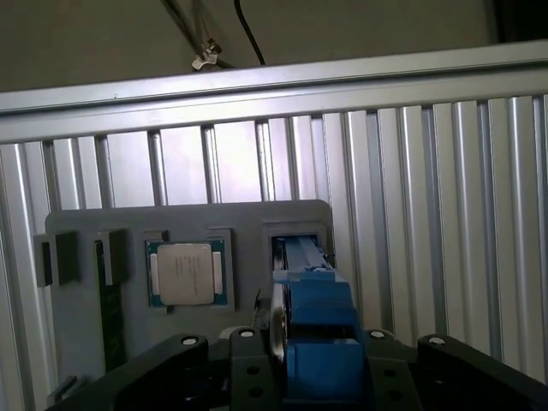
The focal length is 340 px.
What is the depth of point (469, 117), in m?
0.24
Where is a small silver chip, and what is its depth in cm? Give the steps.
Pixel: (185, 265)
Edges: (184, 244), (186, 304)
Apparent size = sqrt((186 - 184)^2 + (304 - 244)^2) = 60 px
Actual size ≈ 4.1 cm
Depth = focal length * actual size / apparent size = 340 * 4.1 / 60 = 23.2 cm
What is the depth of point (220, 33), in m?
1.00
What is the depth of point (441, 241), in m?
0.25
